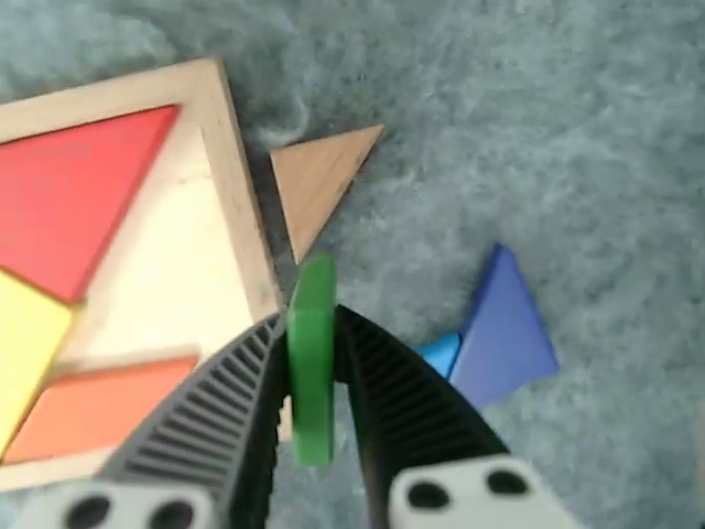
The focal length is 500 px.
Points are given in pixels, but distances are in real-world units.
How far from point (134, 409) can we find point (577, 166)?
0.163 metres

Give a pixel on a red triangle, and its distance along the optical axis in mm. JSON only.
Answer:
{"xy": [66, 193], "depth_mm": 146}

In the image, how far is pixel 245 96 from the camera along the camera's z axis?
0.149 meters

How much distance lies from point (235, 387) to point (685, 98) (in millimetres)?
154

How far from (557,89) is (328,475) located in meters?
0.152

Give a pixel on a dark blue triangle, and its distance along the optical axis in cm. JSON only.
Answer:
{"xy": [501, 337], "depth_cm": 16.1}

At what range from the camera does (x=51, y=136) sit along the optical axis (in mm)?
142

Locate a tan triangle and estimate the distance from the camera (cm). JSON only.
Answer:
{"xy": [314, 177], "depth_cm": 14.7}

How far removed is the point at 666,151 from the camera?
155mm

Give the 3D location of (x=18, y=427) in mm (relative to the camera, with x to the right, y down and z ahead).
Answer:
(-113, 55, 168)

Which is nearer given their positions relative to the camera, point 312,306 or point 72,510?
point 72,510

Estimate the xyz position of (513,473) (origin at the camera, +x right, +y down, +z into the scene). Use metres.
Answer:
(0.025, 0.032, 0.076)

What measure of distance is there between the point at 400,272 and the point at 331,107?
0.186ft

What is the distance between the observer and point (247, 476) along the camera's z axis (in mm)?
80

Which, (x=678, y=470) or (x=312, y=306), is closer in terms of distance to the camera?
(x=312, y=306)

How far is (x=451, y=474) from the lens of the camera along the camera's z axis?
7.5cm

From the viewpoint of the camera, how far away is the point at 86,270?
0.503 ft

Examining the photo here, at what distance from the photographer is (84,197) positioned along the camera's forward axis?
147 millimetres

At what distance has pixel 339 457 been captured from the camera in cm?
18.2

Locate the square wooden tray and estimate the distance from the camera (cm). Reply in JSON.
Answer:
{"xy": [236, 154], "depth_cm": 14.5}

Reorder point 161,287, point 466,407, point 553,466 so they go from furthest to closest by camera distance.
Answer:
1. point 553,466
2. point 161,287
3. point 466,407
